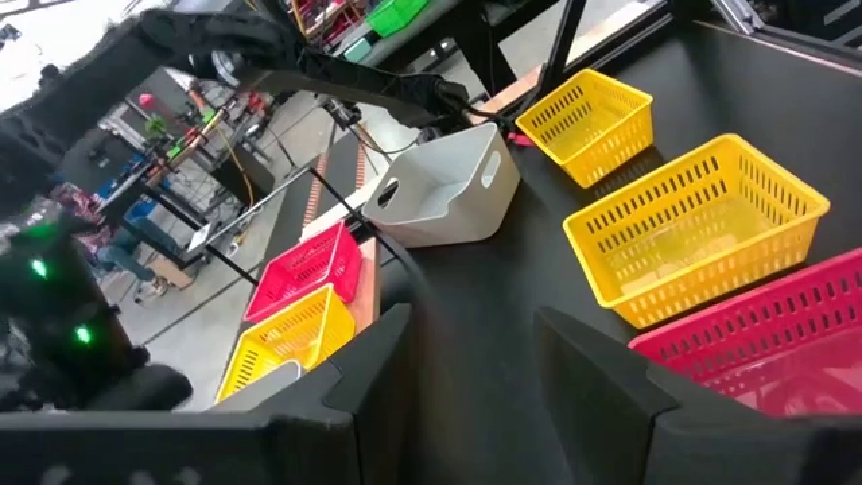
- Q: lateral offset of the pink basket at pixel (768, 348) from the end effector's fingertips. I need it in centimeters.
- 20.2 cm to the right
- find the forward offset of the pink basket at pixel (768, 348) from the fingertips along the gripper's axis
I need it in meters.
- about 0.141 m
